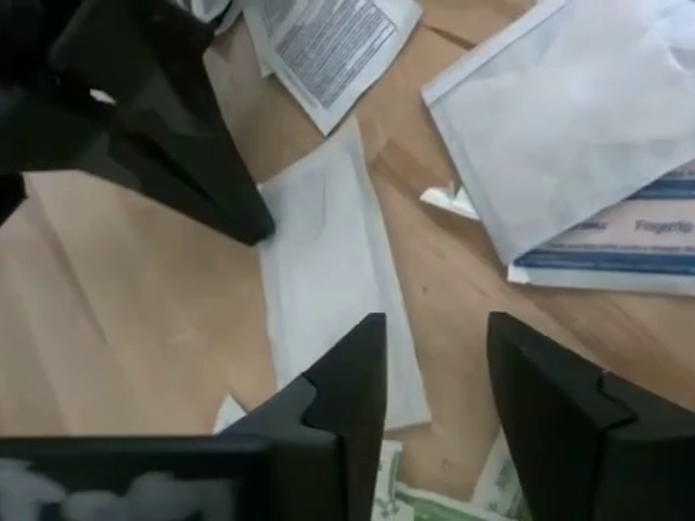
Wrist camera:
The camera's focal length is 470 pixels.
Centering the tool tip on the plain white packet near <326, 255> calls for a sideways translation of 3.4 cm to the left.
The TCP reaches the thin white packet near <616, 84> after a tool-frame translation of 3.8 cm to the right, 5.5 cm up and 1.8 cm forward.
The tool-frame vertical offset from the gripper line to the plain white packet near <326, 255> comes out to 0.6 cm up.
